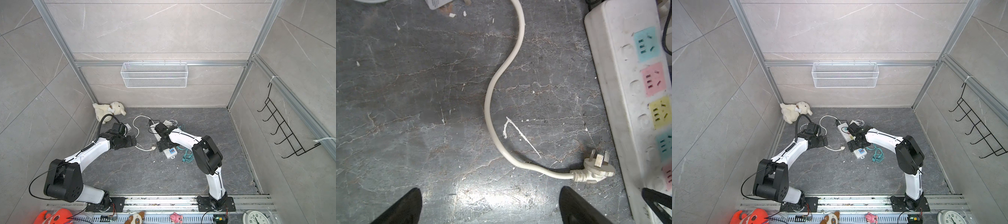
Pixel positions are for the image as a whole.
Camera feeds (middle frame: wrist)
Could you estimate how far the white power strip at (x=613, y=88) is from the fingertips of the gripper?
~200 mm
